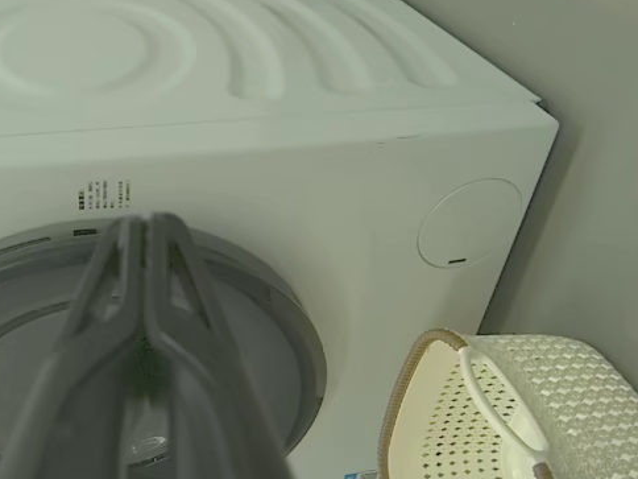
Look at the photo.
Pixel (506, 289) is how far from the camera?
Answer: around 0.816 m
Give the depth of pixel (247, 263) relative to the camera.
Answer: around 0.607 m
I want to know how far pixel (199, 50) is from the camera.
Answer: around 0.682 m
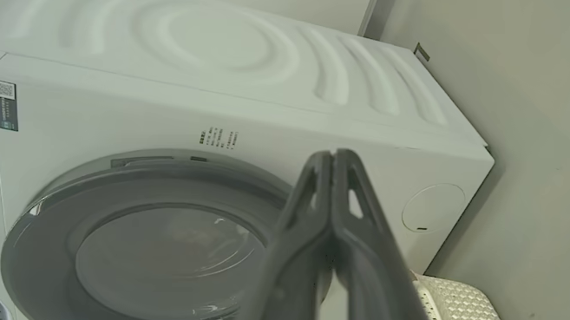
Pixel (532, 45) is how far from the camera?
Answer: around 0.632 m
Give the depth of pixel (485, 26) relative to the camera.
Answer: around 0.754 m
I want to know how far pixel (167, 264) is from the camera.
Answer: around 0.756 m
